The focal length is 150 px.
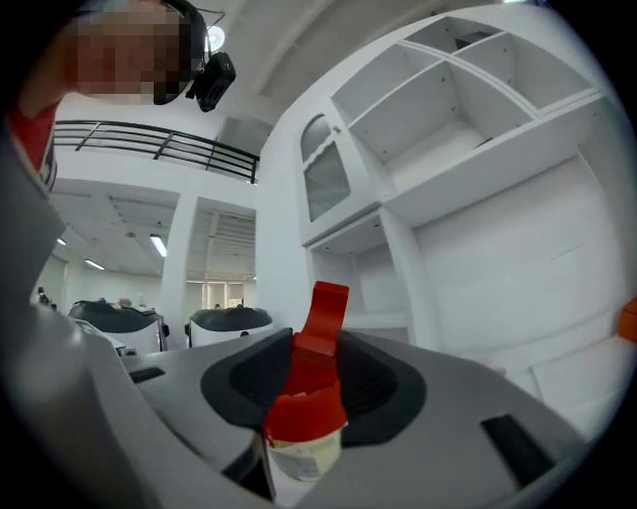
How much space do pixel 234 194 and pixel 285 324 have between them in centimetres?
162.7

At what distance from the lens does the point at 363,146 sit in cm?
41.4

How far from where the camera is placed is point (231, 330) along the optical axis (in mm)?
699

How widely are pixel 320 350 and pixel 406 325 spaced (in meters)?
0.229

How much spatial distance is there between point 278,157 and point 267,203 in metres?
0.559

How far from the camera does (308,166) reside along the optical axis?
524 mm

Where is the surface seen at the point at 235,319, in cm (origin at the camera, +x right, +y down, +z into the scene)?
(-46.2, 36.4, 74.7)

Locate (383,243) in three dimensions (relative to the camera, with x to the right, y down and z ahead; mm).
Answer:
(236, -38, 525)

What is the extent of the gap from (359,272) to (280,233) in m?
0.787

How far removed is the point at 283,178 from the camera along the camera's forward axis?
128.1cm

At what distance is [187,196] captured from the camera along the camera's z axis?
1322 mm

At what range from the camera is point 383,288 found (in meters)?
0.523

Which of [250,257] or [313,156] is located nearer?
[313,156]

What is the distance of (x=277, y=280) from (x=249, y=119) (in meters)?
3.134

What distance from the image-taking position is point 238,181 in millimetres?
1742

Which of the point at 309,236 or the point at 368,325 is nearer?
the point at 368,325

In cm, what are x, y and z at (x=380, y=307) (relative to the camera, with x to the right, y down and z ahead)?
(22.9, 19.7, 52.4)

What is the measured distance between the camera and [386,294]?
0.512 metres

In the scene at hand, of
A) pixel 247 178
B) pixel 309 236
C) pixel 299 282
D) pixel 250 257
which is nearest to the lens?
pixel 309 236

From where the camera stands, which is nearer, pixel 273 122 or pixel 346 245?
pixel 346 245

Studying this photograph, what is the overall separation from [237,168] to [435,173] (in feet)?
9.040

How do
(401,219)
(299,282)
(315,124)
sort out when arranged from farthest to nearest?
(299,282)
(315,124)
(401,219)

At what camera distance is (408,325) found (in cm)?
24.3
